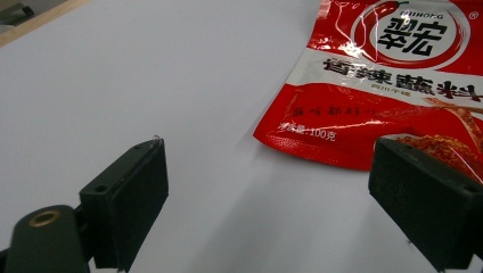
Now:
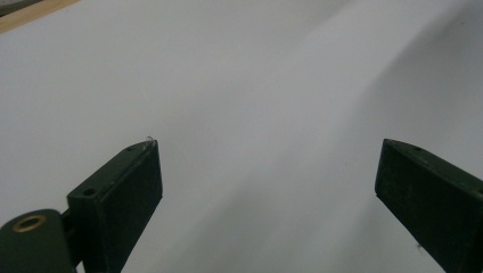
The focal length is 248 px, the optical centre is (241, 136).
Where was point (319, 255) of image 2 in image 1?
[225, 258]
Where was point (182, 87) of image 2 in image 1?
[107, 114]
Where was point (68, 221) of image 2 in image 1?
on the gripper
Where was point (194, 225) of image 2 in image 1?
hidden
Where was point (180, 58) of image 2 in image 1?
[106, 87]
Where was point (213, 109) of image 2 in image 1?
[134, 132]
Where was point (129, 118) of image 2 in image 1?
[53, 152]
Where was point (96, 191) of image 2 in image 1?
on the gripper
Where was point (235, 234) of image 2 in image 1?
[148, 250]
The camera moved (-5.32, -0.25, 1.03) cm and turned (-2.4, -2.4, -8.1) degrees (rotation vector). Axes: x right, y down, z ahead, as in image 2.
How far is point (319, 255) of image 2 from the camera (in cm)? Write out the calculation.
Match in image 1: (225, 258)
Lens distortion: small
With the camera's turn undone = (225, 258) rotated by (2.4, 2.4, 8.1) degrees = (220, 242)
Disparity in x = 220 − 319 = -99 px
Pixels from centre = 220 − 241 = -21 px
Depth = (focal length × move right − pixels from centre × move ahead) / disparity = (248 × (-5.32) − (-21) × 1.03) / (-99) = (-1319.36 − (-21.63)) / (-99) = -1297.73 / (-99) = 13.1 cm
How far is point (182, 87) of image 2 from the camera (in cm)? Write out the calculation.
Match in image 1: (107, 114)
Lens distortion: small
With the camera's turn undone = (107, 114) rotated by (2.4, 2.4, 8.1) degrees = (124, 86)
Disparity in x = 124 − 182 = -58 px
Pixels from centre = 124 − 241 = -117 px
Depth = (focal length × move right − pixels from centre × move ahead) / disparity = (248 × (-5.32) − (-117) × 1.03) / (-58) = (-1319.36 − (-120.51)) / (-58) = -1198.85 / (-58) = 20.7 cm
